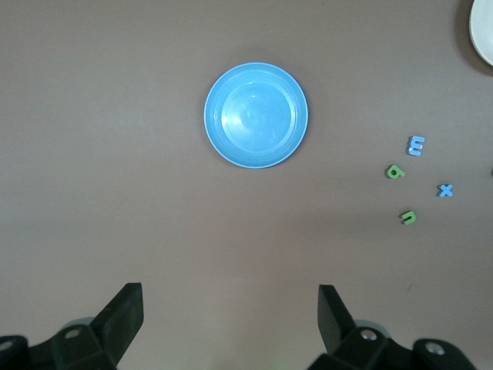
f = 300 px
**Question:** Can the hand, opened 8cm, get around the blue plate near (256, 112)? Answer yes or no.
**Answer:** no

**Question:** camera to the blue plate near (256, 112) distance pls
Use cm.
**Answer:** Depth: 59.1cm.

